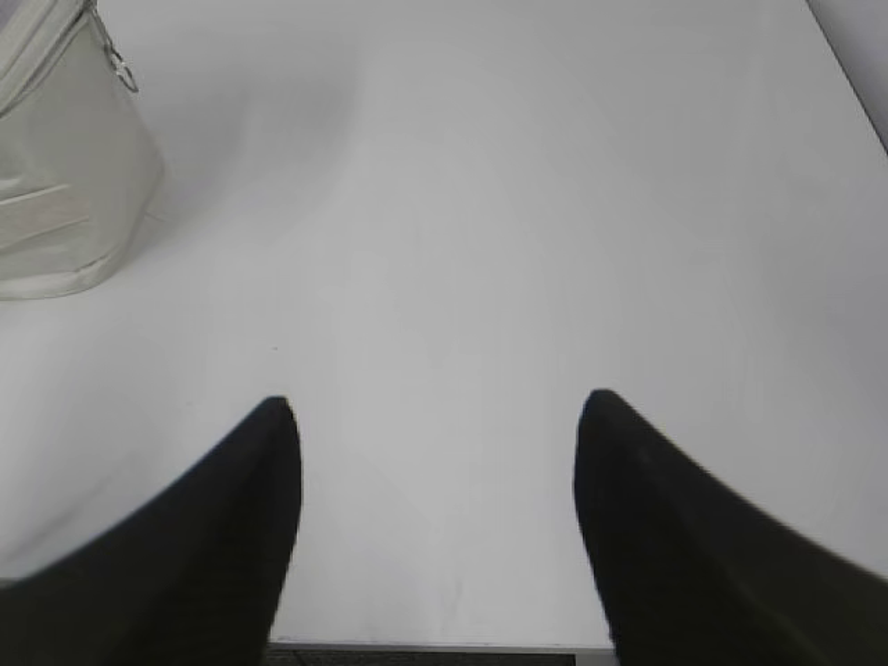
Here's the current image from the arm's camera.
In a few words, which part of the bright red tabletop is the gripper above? The tabletop is white, not red; the near edge.
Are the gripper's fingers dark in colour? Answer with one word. Yes
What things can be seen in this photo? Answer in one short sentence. A pale zippered bag sits on a white surface, with two dark gripper fingers in front.
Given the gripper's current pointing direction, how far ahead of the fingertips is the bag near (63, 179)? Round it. The forward offset of the bag near (63, 179) from the gripper's fingertips along the gripper's axis is 0.26 metres.
